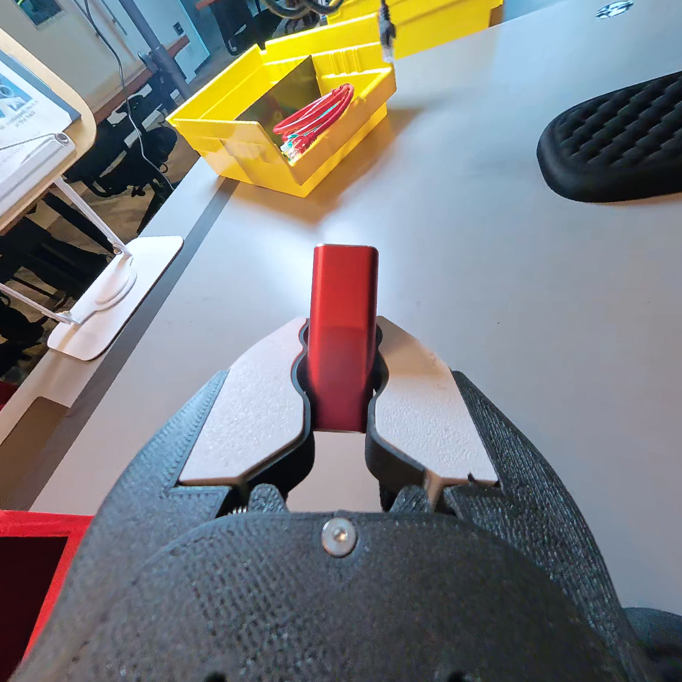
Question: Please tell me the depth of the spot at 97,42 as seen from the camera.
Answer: Looks like 3.565 m.

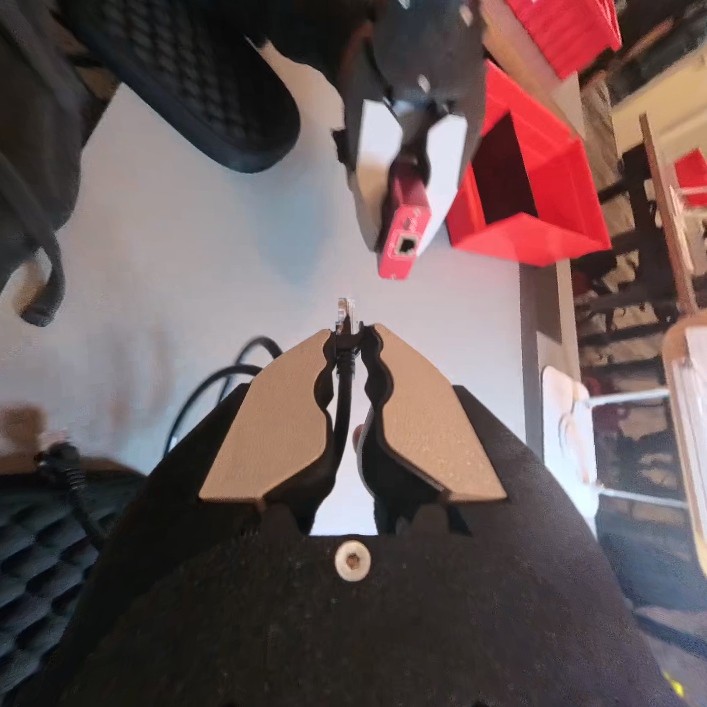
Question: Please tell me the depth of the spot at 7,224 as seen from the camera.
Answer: Looks like 0.158 m.

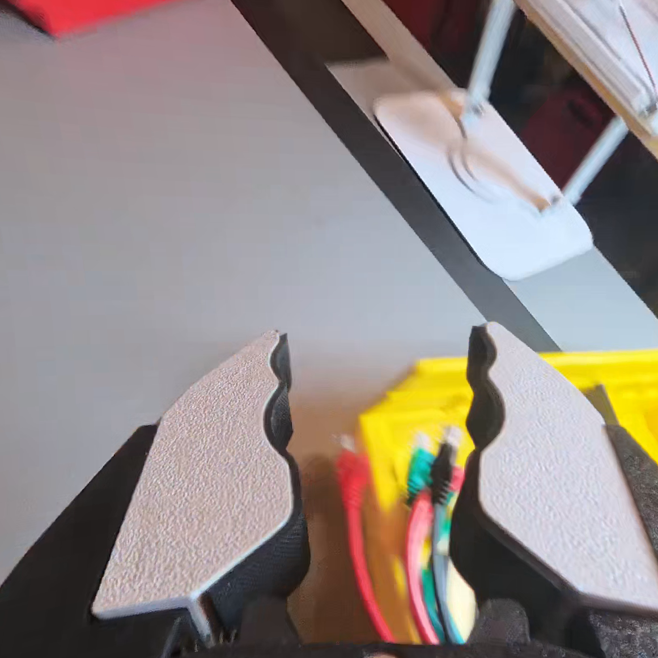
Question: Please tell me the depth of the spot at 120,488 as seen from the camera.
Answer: Looks like 0.081 m.

